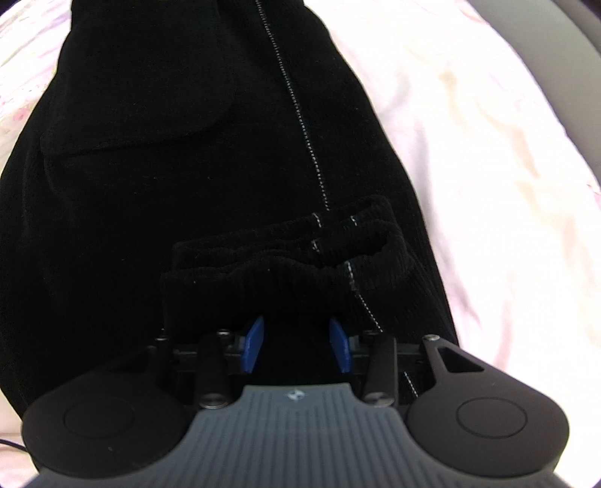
Q: What is the depth value of the spot at pixel (286,205)?
[A] 3.6 cm
[B] 1.7 cm
[C] 16.5 cm
[D] 7.7 cm
A: [C]
Q: I want to know how far the spot at pixel (350,242) is from the camera.
[A] 14.3 cm
[B] 32.8 cm
[C] 49.6 cm
[D] 21.6 cm
A: [A]
Q: Which object, the spot at pixel (353,40) or the spot at pixel (154,177), has more distance to the camera?
[A] the spot at pixel (353,40)
[B] the spot at pixel (154,177)
A: [A]
